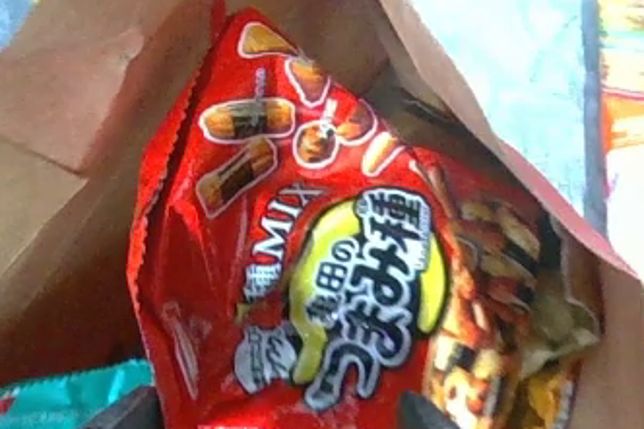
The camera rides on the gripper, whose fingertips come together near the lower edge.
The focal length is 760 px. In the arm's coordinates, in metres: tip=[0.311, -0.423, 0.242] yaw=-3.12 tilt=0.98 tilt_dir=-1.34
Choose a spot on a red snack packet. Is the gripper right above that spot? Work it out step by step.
Red snack packet: pixel (309, 296)
Spot straight below the gripper: (321, 410)
Offset right in the picture ≈ -0.003 m
Offset up in the picture ≈ 0.023 m
Picture right, in the arm's axes = (cos(yaw), sin(yaw)) = (cos(-3.12), sin(-3.12)) = (-1.000, -0.022)
Picture up, in the arm's axes = (-sin(yaw), cos(yaw)) = (0.022, -1.000)
Move = offset right × picture right + offset up × picture up = -0.003 × (-1.000, -0.022) + 0.023 × (0.022, -1.000) = (0.004, -0.023) m
New position = tip + move = (0.311, -0.423) + (0.004, -0.023) = (0.315, -0.446) m
Distance to move = √(0.004² + (-0.023)²) = 0.023 m
Lined up (within 0.02 m)? 0.023 ≥ 0.02, so no
